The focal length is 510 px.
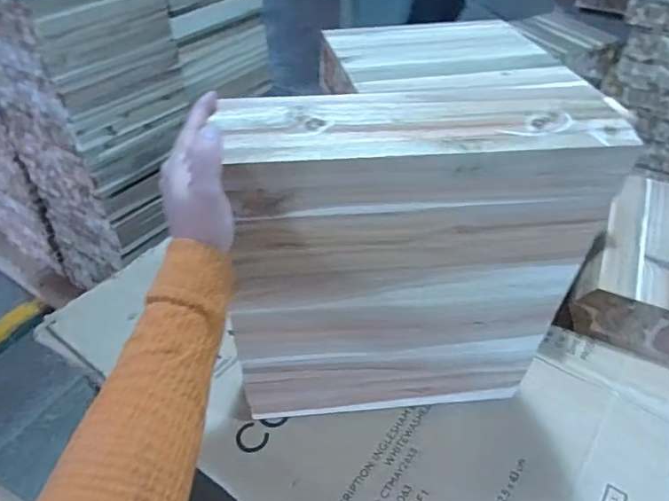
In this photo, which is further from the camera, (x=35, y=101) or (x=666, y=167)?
(x=666, y=167)

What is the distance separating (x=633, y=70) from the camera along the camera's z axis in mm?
1883

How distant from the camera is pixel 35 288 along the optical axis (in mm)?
1922

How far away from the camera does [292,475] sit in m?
0.62

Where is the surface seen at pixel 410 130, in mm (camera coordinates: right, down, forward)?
(62, -98, 418)

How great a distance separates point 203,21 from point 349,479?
4.184 ft

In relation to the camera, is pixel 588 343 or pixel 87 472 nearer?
pixel 87 472

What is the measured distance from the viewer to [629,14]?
5.865 ft

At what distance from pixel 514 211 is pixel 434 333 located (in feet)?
0.59

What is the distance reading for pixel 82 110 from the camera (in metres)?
1.24

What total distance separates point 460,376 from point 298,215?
32.6 cm

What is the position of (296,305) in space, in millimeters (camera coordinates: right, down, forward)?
(-38, 56, 518)

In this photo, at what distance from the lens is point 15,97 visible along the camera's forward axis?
136.2cm

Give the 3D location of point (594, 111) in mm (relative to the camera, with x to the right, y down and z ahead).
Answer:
(224, -120, 440)

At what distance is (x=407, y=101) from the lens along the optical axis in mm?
453

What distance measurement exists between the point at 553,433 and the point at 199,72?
1298mm

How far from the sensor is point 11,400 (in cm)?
167.4

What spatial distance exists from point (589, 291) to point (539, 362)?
126 millimetres

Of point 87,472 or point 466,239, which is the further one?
point 466,239

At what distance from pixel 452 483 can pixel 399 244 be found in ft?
1.08

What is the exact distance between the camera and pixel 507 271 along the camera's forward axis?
509mm

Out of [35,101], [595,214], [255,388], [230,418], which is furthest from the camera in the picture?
[35,101]

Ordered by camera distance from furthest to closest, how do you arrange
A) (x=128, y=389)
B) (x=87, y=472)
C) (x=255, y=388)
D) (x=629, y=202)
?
(x=629, y=202)
(x=255, y=388)
(x=128, y=389)
(x=87, y=472)
